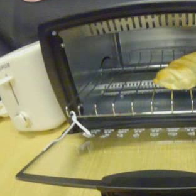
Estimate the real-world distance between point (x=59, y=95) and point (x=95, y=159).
The straight-line distance between point (x=59, y=95) and point (x=95, y=159) is 104 millimetres.
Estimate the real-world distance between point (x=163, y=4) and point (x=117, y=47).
The straight-line distance between point (x=163, y=4) and point (x=117, y=47) is 231 millimetres.
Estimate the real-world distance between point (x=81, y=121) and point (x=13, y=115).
The straight-line distance between point (x=81, y=121) and point (x=13, y=115) is 160 millimetres.
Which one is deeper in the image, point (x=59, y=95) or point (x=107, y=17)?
Checking point (x=107, y=17) against point (x=59, y=95), the farther from the camera turns out to be point (x=59, y=95).
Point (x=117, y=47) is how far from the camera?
Point (x=117, y=47) has a depth from the camera of 405 millimetres.
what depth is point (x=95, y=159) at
The camera is separated from point (x=95, y=159) by 255 millimetres.
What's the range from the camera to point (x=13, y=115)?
Point (x=13, y=115) has a depth from the camera of 352 millimetres.
